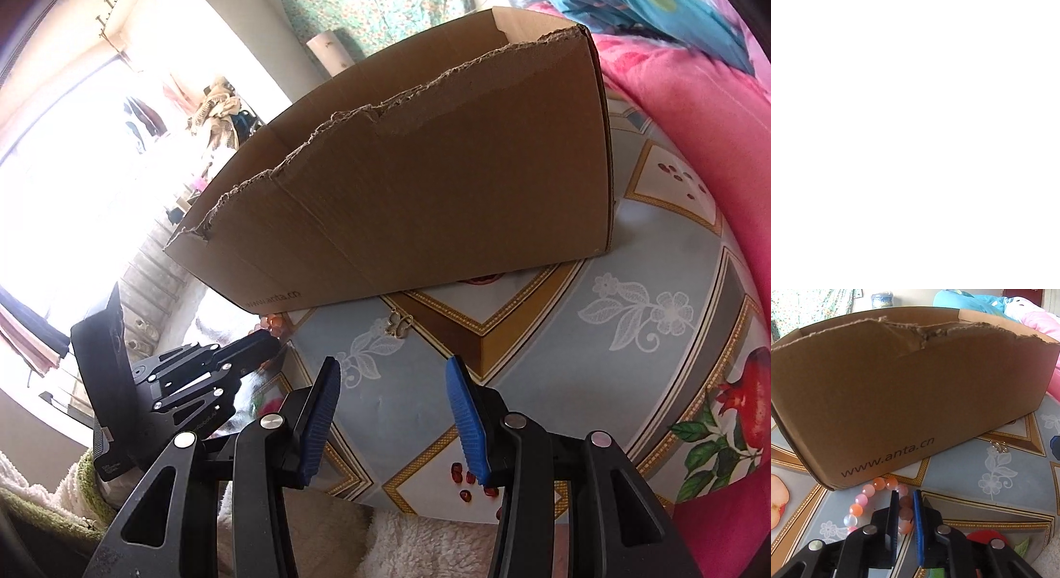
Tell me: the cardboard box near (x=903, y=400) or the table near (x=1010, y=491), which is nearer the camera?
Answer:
the cardboard box
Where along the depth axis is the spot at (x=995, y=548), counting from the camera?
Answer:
5.8cm, roughly.
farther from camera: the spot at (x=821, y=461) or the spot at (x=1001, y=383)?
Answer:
That would be the spot at (x=1001, y=383).
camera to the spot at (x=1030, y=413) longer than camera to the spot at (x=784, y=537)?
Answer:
yes
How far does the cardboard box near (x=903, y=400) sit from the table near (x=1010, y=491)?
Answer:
The distance is about 11.9cm.
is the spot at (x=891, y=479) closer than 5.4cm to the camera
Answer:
no
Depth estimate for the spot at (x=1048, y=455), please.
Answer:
It's about 16.5cm away.
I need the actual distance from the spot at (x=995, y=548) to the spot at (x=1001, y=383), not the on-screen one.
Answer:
It comes to 12.5cm.
